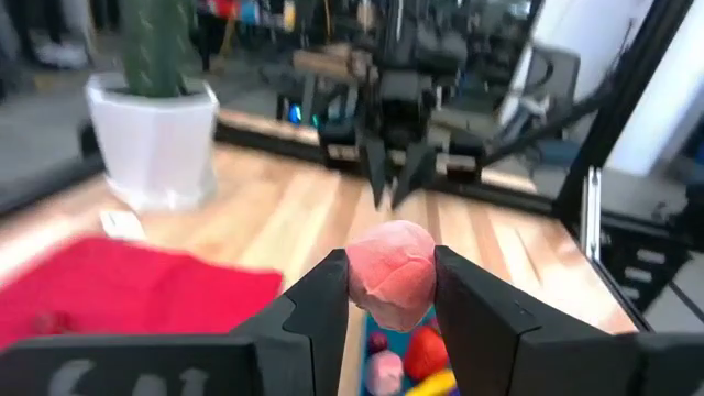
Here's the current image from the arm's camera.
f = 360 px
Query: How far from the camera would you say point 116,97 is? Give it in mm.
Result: 407 mm
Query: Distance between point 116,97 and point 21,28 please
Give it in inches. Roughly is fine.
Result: 156 in
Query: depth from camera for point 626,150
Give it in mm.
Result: 3694 mm
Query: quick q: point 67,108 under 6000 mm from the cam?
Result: Yep
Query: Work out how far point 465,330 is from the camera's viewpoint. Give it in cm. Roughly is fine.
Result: 8 cm
